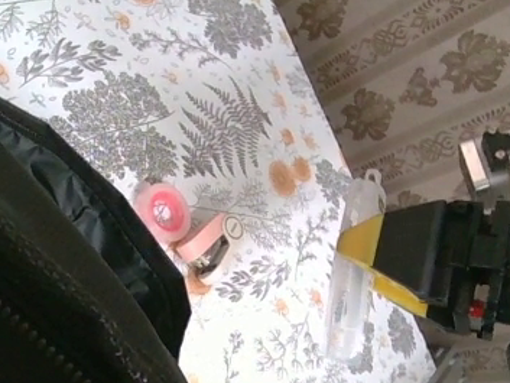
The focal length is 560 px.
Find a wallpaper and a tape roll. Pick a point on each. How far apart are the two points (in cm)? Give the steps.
Wallpaper: at (439, 31), depth ≈ 62.2 cm
Tape roll: at (161, 204), depth ≈ 48.0 cm
Offset in the image plane ≈ 36.9 cm
Depth offset = 62.2 - 48.0 = 14.2 cm
Total distance = √(offset in the image plane² + depth offset²) = √(36.9² + 14.2²) = 39.5 cm
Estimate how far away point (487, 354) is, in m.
0.73
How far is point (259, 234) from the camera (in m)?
0.56
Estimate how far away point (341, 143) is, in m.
0.75
